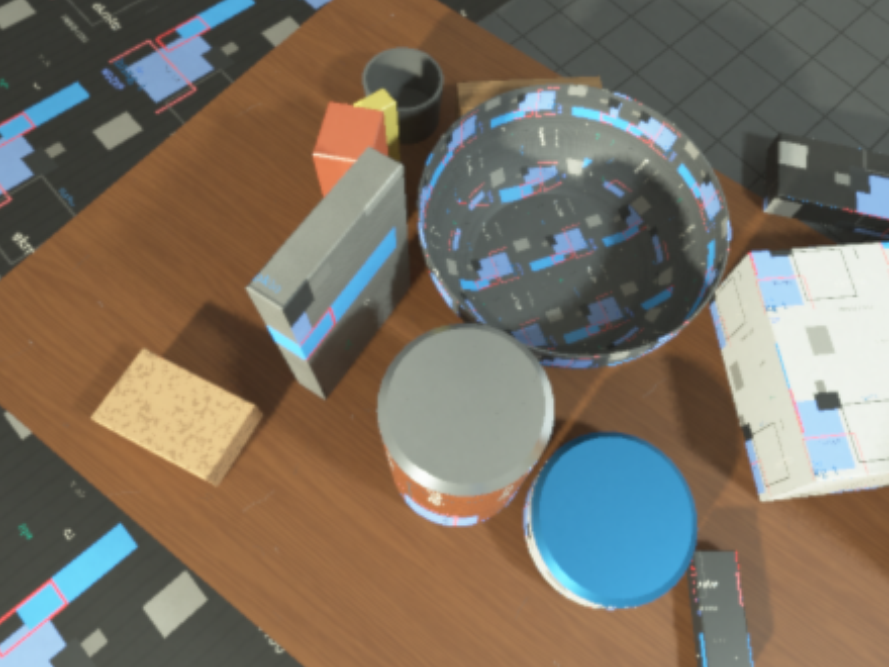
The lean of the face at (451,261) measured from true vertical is 38°.
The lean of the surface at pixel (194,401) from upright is 90°.
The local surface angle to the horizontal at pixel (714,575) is 0°.
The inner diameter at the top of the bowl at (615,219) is 16.5 centimeters.
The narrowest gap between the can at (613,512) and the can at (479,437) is 0.6 centimeters.
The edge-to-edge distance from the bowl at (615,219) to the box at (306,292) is 0.6 centimeters.
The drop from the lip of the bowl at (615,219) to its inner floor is 6.9 centimeters.
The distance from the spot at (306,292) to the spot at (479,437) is 9.3 centimeters.
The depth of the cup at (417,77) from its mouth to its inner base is 3.4 centimeters.
